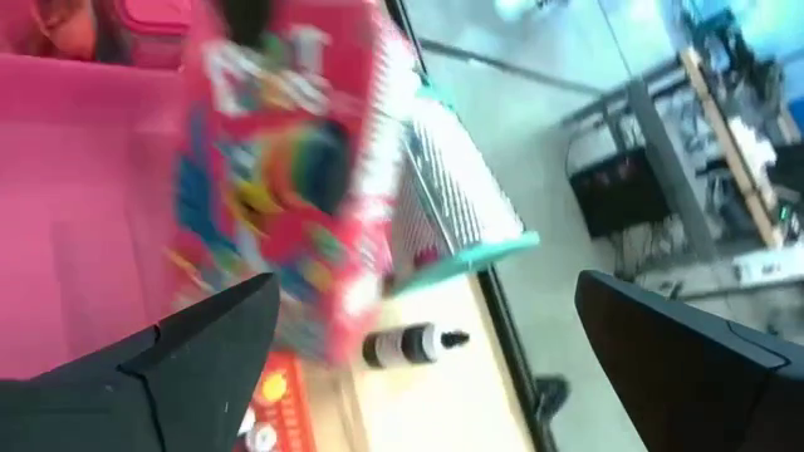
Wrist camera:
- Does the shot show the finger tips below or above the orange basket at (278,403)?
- In the shot, the finger tips are above the orange basket at (278,403).
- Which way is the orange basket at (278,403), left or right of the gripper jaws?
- It's left for the orange basket at (278,403).
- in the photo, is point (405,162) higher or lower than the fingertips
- Point (405,162) is higher in the photo.
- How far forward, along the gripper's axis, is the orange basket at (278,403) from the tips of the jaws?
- 122mm forward.
